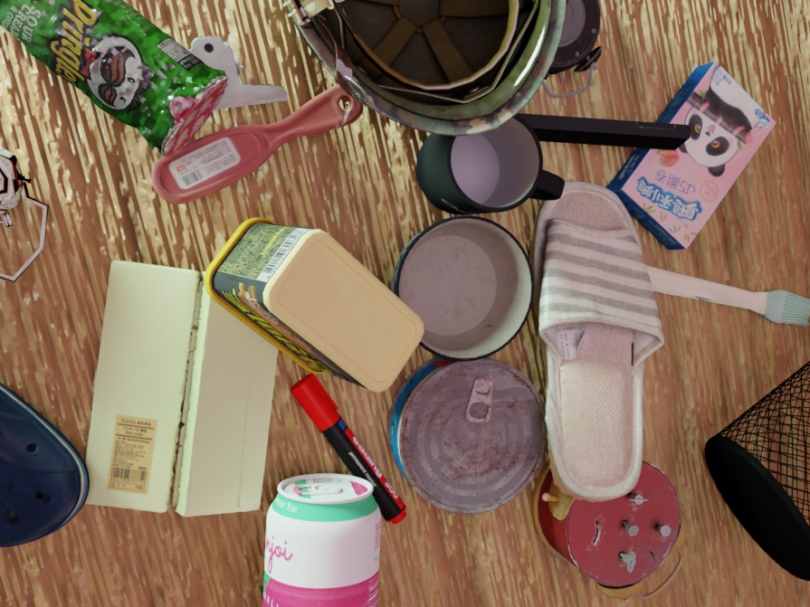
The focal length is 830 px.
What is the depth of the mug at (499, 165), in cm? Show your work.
Opposite edges: (418, 182), (542, 158)
Actual span ≈ 10.2 cm
Apparent span = √((542 − 418)² + (182 − 158)²) = 126 px
Distance from the camera = focal length × actual span / apparent span = 830 × 10.2 / 126 = 67.2 cm
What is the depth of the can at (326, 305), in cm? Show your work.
Opposite edges: (232, 234), (403, 367)
Actual span ≈ 15.9 cm
Apparent span = √((403 − 232)² + (367 − 234)²) = 217 px
Distance from the camera = focal length × actual span / apparent span = 830 × 15.9 / 217 = 60.8 cm
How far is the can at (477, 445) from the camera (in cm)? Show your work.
Opposite edges: (389, 438), (546, 438)
Actual span ≈ 13.3 cm
Apparent span = 546 − 389 = 157 px
Distance from the camera = focal length × actual span / apparent span = 830 × 13.3 / 157 = 70.3 cm
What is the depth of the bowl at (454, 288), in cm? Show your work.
Opposite edges: (462, 216), (462, 359)
Actual span ≈ 11.8 cm
Apparent span = 359 − 216 = 143 px
Distance from the camera = focal length × actual span / apparent span = 830 × 11.8 / 143 = 68.5 cm
